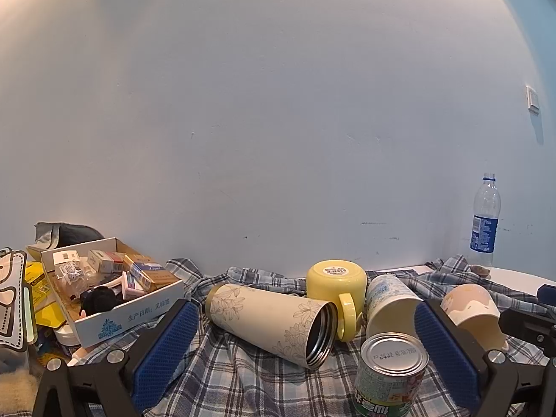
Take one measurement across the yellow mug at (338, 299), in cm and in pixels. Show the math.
Real size ≈ 7.9 cm
Opposite edges: (306, 296), (363, 303)
Size in pixels = √((363 - 306)² + (303 - 296)²) = 57 px
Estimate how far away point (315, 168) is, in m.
0.510
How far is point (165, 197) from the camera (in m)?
0.455
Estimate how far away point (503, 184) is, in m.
0.642
